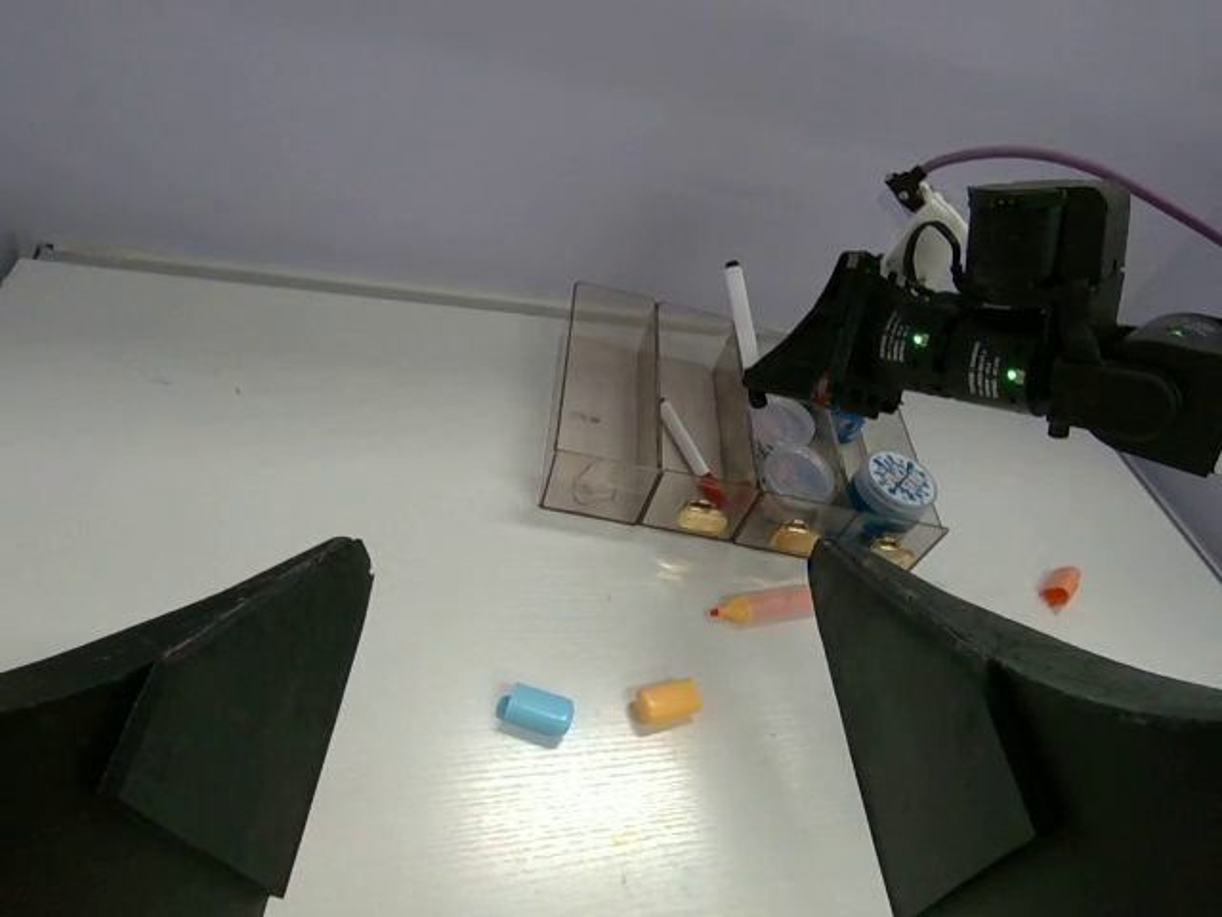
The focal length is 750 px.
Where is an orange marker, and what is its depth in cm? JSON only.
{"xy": [787, 602], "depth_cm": 56.5}
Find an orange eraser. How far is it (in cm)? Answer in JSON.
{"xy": [1058, 587], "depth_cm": 65.2}
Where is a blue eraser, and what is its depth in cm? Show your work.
Position in the image: (541, 711)
Edges: (502, 699), (571, 721)
Apparent size = sqrt((571 - 502)^2 + (721 - 699)^2) = 72 px
True size ≈ 4.4 cm
Distance = focal length * true size / apparent size = 750 * 4.4 / 72 = 45.8 cm
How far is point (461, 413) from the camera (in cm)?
61.7
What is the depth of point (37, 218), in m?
0.62
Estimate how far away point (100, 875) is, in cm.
7.6
